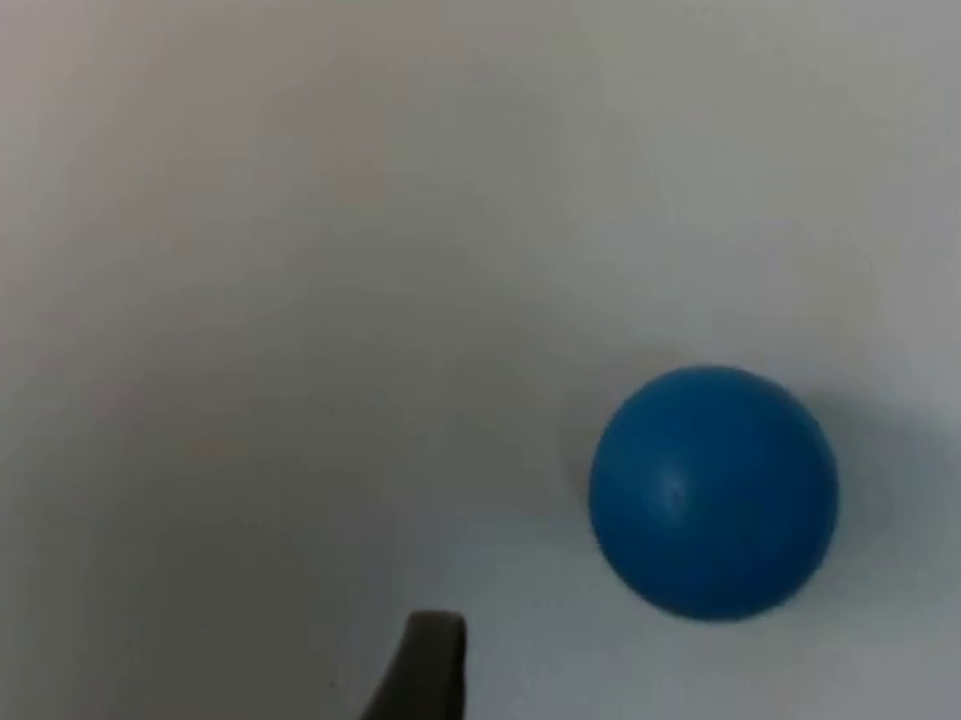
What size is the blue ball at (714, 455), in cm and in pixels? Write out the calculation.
Actual span: about 4.4 cm
Edge pixels: (714, 366), (714, 619)
Apparent span = 619 - 366 = 253 px
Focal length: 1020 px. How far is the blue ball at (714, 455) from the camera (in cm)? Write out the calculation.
Depth = focal length * actual span / apparent span = 1020 * 4.4 / 253 = 17.7 cm
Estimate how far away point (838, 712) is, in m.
0.21
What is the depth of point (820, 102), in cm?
20.3
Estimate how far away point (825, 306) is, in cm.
20.7
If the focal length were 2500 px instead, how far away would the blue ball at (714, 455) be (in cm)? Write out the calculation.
Depth = focal length * actual span / apparent span = 2500 * 4.4 / 253 = 43.5 cm
